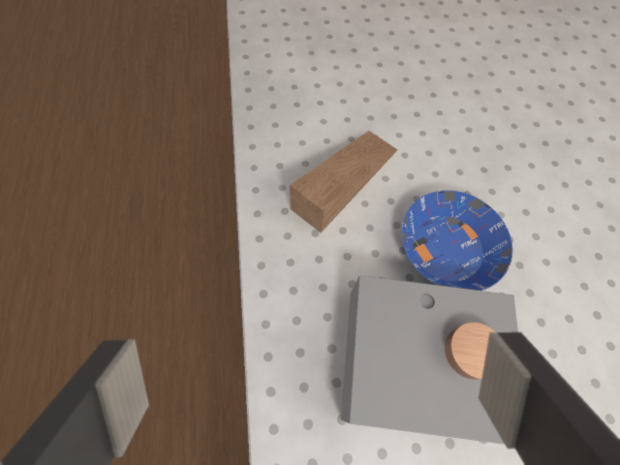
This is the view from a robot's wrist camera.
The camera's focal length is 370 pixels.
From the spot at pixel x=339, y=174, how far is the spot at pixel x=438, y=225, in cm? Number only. 13.6
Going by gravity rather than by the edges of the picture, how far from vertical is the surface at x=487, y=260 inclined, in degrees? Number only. 37
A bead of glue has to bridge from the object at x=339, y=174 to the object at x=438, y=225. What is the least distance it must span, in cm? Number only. 6.4
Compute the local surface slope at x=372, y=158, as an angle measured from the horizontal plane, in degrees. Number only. 19
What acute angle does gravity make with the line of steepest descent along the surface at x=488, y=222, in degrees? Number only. 35
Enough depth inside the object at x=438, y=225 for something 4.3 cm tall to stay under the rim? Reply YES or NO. NO
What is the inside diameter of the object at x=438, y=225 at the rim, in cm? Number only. 12.2
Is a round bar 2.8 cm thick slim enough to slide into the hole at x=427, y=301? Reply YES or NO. NO
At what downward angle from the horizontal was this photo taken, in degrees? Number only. 66
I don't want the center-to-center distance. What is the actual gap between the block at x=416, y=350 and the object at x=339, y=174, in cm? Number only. 7.9
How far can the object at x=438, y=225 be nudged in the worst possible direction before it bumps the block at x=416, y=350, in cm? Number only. 0.6
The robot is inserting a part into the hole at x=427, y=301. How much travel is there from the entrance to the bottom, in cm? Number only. 0.5
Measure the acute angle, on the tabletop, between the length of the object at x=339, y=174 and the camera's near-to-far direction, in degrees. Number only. 36
